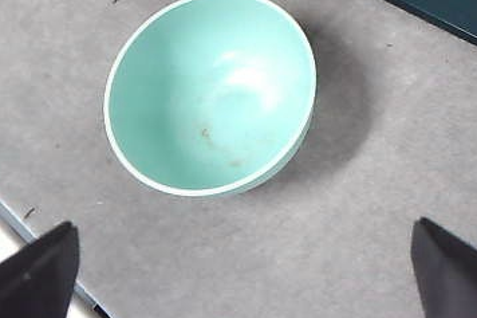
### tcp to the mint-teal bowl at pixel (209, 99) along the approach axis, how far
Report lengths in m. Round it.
0.25 m ahead.

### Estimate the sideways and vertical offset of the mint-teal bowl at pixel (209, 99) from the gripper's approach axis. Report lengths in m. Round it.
Move 0.02 m to the left and 0.07 m down.

